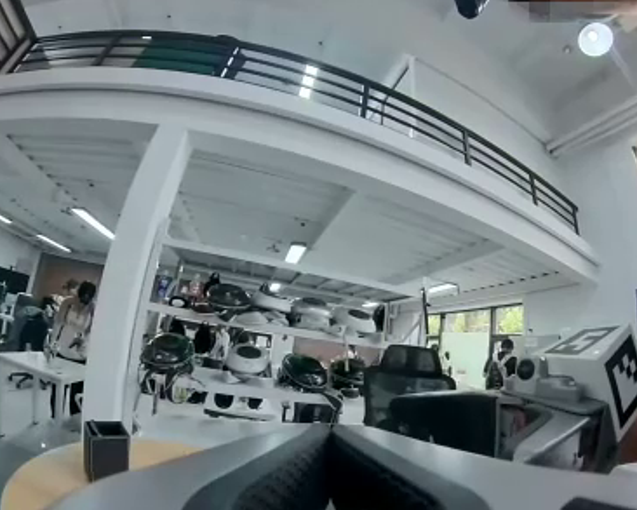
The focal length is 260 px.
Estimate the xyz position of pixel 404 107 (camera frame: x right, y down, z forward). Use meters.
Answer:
(0.932, -1.657, 2.694)

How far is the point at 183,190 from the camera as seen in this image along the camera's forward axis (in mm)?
2986

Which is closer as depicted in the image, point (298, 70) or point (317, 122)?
point (317, 122)

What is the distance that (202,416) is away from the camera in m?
1.799

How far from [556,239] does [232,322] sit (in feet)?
12.180

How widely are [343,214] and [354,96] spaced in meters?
1.236

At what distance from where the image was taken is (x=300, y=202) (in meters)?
2.994

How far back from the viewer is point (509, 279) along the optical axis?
4.260 meters

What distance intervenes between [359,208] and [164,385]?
2.464 meters

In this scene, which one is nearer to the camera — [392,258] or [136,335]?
[136,335]

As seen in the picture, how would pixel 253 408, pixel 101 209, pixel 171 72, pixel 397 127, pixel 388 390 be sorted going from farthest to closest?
pixel 101 209
pixel 397 127
pixel 253 408
pixel 171 72
pixel 388 390

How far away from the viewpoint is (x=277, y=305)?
5.742 feet

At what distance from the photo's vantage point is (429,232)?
3151 mm

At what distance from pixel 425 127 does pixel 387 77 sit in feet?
5.263

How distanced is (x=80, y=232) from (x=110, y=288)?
5202 millimetres

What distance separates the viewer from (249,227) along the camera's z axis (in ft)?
12.195

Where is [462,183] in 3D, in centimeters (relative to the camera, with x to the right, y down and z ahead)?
(132.0, -69.2, 225.7)

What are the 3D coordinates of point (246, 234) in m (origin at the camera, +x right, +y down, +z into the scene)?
(-1.101, -0.332, 3.966)

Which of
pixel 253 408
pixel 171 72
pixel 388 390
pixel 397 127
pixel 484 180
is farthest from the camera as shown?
pixel 397 127

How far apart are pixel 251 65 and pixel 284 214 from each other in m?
1.712

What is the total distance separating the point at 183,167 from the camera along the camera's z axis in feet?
5.961

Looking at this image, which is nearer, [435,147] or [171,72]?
[171,72]

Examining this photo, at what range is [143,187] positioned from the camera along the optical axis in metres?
1.508
